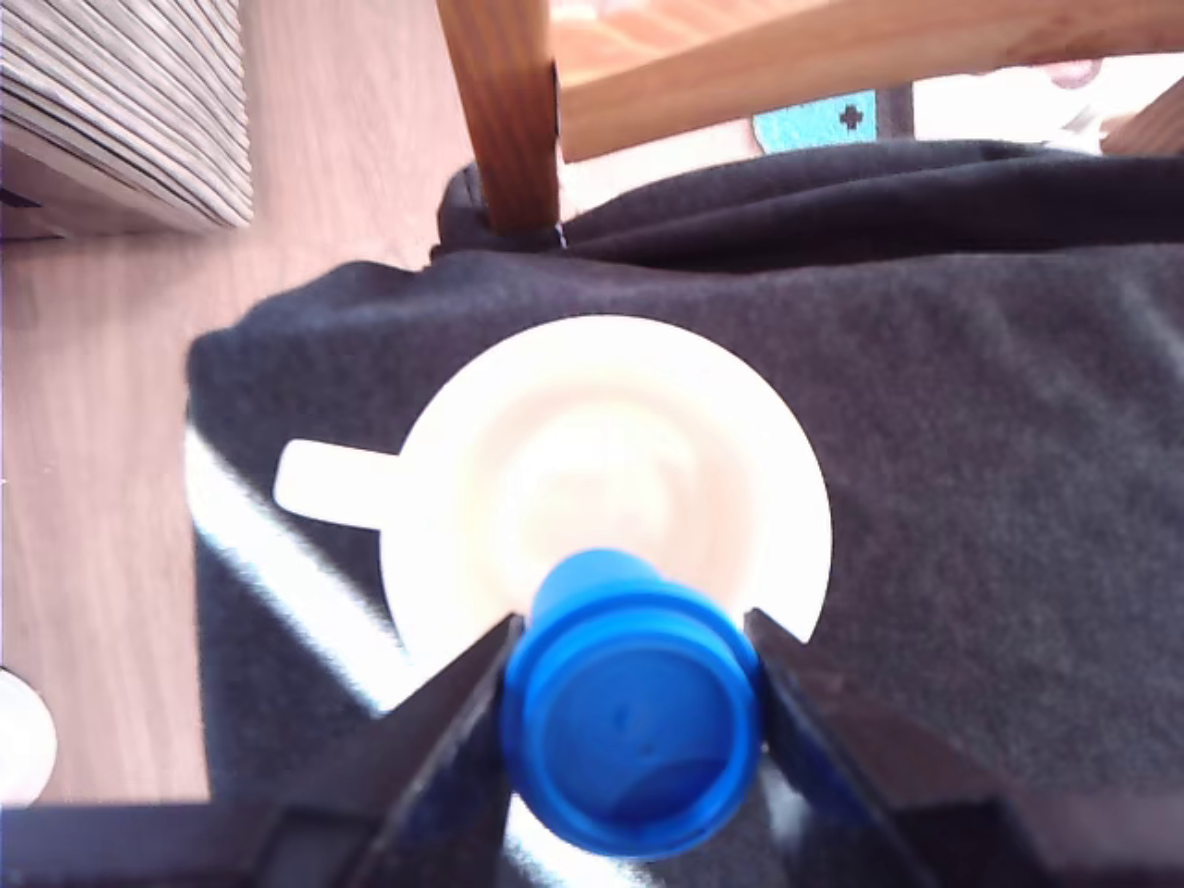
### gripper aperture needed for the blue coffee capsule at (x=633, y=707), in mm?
32

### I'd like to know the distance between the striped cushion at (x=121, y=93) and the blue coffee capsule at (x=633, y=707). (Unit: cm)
64

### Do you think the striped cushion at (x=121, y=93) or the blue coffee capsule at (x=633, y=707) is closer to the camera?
blue coffee capsule

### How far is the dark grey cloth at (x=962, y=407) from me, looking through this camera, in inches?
9

